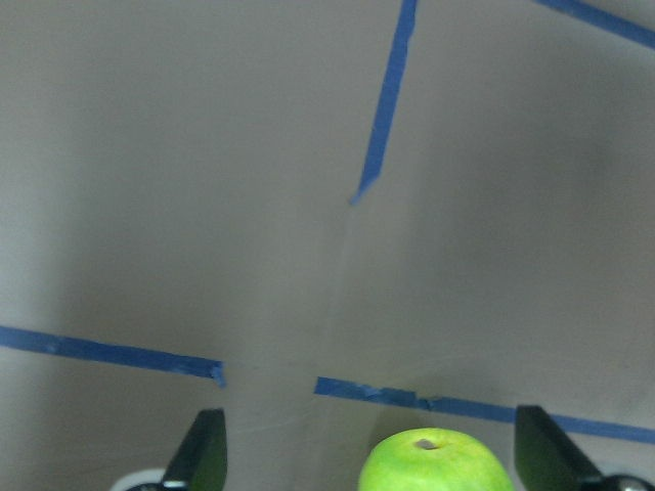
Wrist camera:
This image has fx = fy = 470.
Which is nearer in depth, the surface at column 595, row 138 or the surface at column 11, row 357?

surface at column 11, row 357

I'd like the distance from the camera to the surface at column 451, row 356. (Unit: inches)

11.7

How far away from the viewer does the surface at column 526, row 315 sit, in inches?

12.0

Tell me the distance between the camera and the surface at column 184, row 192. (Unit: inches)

10.2

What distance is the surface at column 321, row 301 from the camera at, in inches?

11.0

